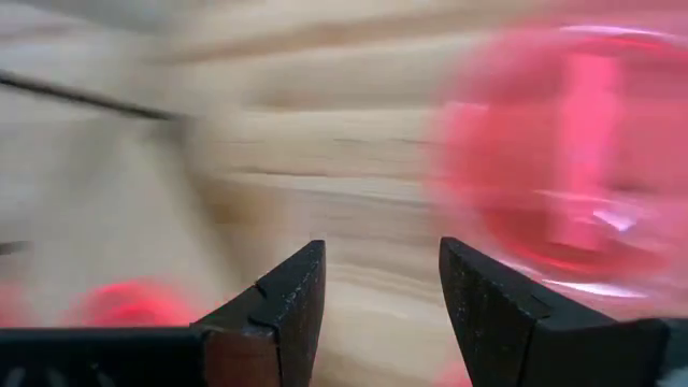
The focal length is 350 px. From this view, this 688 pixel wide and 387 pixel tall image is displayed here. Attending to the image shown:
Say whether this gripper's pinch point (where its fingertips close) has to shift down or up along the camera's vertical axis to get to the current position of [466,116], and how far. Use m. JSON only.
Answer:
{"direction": "up", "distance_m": 0.065}

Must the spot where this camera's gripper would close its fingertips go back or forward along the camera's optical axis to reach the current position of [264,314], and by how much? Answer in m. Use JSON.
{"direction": "back", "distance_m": 0.048}

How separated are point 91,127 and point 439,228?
35.7 cm

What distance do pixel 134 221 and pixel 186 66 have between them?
138 mm

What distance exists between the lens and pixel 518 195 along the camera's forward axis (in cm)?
19.5

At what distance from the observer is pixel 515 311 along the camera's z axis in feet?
0.21

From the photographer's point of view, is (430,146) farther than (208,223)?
No

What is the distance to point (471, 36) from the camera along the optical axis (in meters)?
0.20

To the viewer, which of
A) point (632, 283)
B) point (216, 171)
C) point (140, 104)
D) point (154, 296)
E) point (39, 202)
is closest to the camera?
point (632, 283)

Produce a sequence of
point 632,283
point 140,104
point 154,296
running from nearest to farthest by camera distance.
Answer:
point 632,283 → point 154,296 → point 140,104

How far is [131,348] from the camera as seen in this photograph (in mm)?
35

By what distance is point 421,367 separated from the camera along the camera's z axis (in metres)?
0.22

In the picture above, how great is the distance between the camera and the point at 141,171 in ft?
0.83

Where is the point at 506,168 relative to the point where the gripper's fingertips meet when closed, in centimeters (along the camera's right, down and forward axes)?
(7.9, -3.4, 8.8)

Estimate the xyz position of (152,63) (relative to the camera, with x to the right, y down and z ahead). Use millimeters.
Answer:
(-180, -119, 313)

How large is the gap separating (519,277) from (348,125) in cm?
17.8

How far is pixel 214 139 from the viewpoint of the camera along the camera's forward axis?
0.28 meters

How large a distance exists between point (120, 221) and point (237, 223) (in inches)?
3.41

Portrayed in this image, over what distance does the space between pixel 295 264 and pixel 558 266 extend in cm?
16.6

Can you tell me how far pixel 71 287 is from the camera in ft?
0.96

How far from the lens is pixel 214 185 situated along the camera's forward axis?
0.939 ft

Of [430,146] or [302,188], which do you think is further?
[302,188]

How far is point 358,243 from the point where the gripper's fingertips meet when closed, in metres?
0.13

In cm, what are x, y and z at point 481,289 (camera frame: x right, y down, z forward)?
(2.9, 2.1, 7.7)

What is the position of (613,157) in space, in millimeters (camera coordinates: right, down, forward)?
(136, -19, 178)

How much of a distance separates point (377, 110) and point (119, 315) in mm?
237
